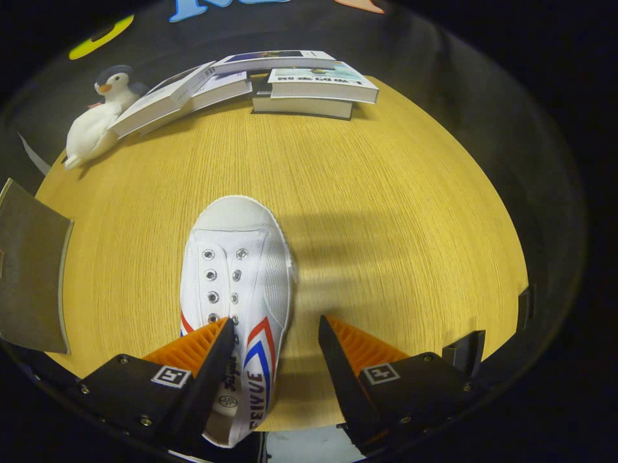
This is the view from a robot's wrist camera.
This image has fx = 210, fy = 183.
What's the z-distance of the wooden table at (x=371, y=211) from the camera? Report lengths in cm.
21 cm.
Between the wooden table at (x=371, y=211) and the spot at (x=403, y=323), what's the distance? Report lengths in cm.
13 cm.
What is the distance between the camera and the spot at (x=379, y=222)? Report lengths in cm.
21 cm.
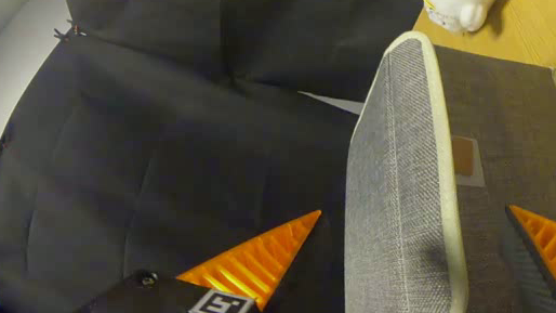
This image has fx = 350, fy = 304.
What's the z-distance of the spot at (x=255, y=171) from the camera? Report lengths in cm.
105 cm.
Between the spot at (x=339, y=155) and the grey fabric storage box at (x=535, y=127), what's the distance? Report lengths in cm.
89 cm.
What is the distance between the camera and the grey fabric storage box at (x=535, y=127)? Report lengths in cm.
21 cm.
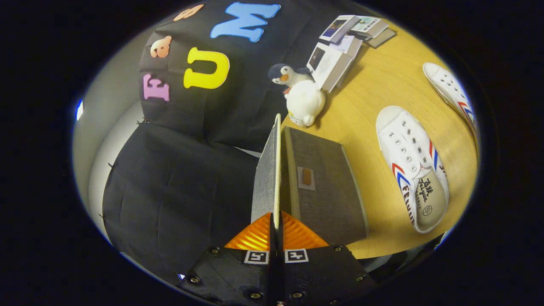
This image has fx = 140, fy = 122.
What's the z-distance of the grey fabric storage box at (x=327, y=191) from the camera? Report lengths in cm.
21 cm.
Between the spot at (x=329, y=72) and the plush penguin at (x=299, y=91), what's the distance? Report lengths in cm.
14 cm.
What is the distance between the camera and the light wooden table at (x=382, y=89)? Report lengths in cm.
21 cm.
